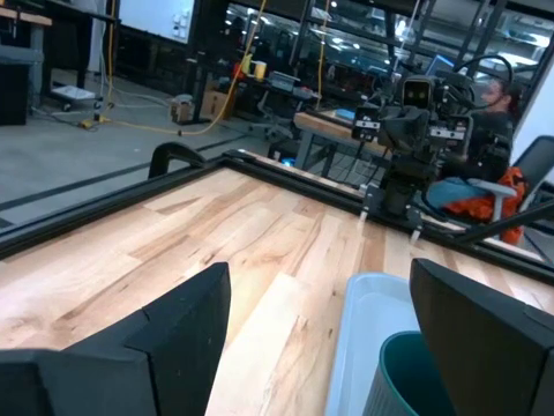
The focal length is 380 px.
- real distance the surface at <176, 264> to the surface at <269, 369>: 0.18 meters
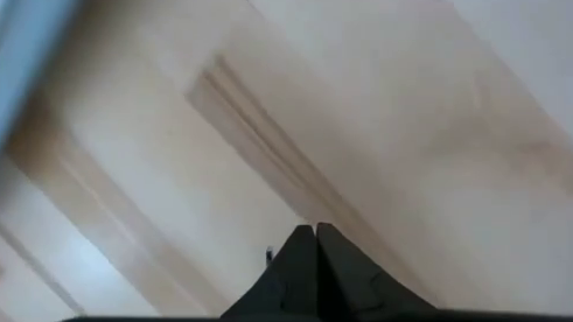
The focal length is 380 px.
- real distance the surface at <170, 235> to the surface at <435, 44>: 0.14 meters
